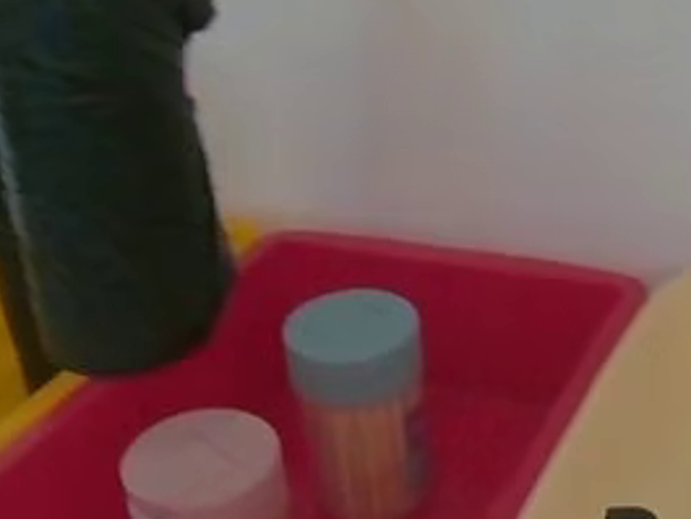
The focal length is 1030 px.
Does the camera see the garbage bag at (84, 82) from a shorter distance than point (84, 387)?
Yep.
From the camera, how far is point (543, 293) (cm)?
About 42.4 cm.
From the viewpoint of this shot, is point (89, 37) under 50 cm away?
Yep.
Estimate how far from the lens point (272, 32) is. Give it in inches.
About 18.7 in.
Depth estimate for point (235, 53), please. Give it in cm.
About 48.9 cm.
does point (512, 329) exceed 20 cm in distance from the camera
Yep.
